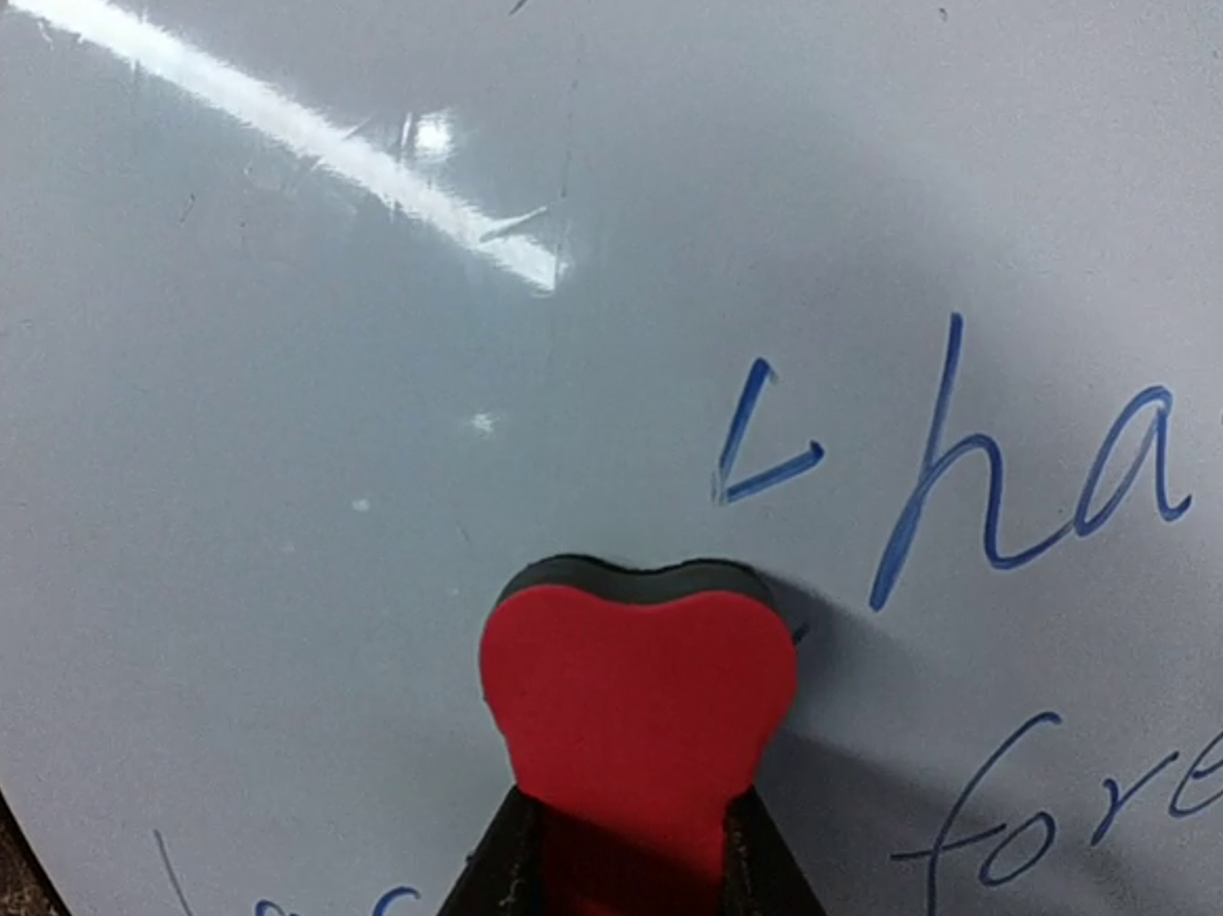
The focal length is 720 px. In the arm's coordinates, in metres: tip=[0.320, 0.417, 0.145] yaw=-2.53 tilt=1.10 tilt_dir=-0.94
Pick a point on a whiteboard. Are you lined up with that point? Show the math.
Whiteboard: at (354, 362)
Going straight down, the gripper lands at: (631, 812)
Gap right in the image ≈ -0.037 m
Gap up in the image ≈ 0.050 m
Image right, in the arm's axes = (cos(yaw), sin(yaw)) = (cos(-2.53), sin(-2.53)) = (-0.819, -0.574)
Image up, in the arm's axes = (-sin(yaw), cos(yaw)) = (0.574, -0.819)
Move = gap right · image right + gap up · image up = -0.037 · (-0.819, -0.574) + 0.050 · (0.574, -0.819) = (0.059, -0.020) m
Goal = tip + move = (0.320, 0.417) + (0.059, -0.020) = (0.379, 0.397) m
Distance to move = √(0.059² + (-0.020)²) = 0.062 m
Lined up (within 0.02 m)? 0.062 ≥ 0.02, so no
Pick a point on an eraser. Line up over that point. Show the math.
Eraser: at (637, 698)
Going straight down, the gripper lands at: (631, 812)
Gap right in the image ≈ 0.001 m
Gap up in the image ≈ 0.010 m
Image right, in the arm's axes = (cos(yaw), sin(yaw)) = (cos(-2.53), sin(-2.53)) = (-0.819, -0.574)
Image up, in the arm's axes = (-sin(yaw), cos(yaw)) = (0.574, -0.819)
Move = gap right · image right + gap up · image up = 0.001 · (-0.819, -0.574) + 0.010 · (0.574, -0.819) = (0.005, -0.009) m
Goal = tip + move = (0.320, 0.417) + (0.005, -0.009) = (0.325, 0.408) m
Distance to move = √(0.005² + (-0.009)²) = 0.010 m
Lined up already (within 0.02 m)? 0.010 < 0.02, so yes
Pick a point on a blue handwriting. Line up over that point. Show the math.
Blue handwriting: at (995, 498)
Going straight down, the gripper lands at: (631, 812)
Gap right in the image ≈ 0.054 m
Gap up in the image ≈ 0.038 m
Image right, in the arm's axes = (cos(yaw), sin(yaw)) = (cos(-2.53), sin(-2.53)) = (-0.819, -0.574)
Image up, in the arm's axes = (-sin(yaw), cos(yaw)) = (0.574, -0.819)
Move = gap right · image right + gap up · image up = 0.054 · (-0.819, -0.574) + 0.038 · (0.574, -0.819) = (-0.022, -0.062) m
Goal = tip + move = (0.320, 0.417) + (-0.022, -0.062) = (0.298, 0.355) m
Distance to move = √((-0.022)² + (-0.062)²) = 0.066 m
Lined up already (within 0.02 m)? 0.066 ≥ 0.02, so no
